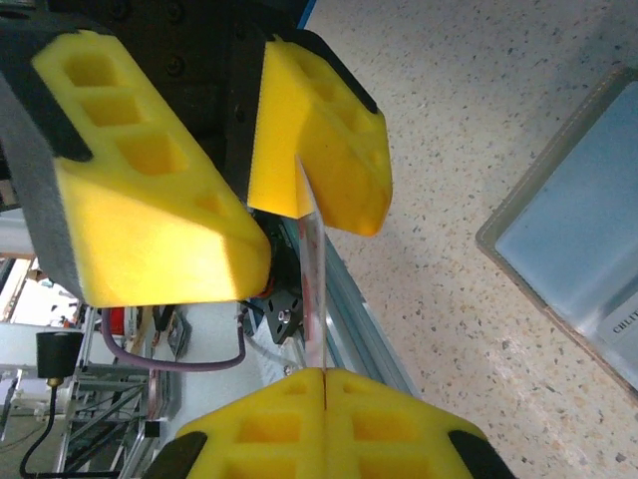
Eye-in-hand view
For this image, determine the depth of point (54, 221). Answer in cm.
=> 7.4
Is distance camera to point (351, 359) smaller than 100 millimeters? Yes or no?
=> No
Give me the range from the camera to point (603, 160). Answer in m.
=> 0.177
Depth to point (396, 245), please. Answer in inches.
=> 11.3
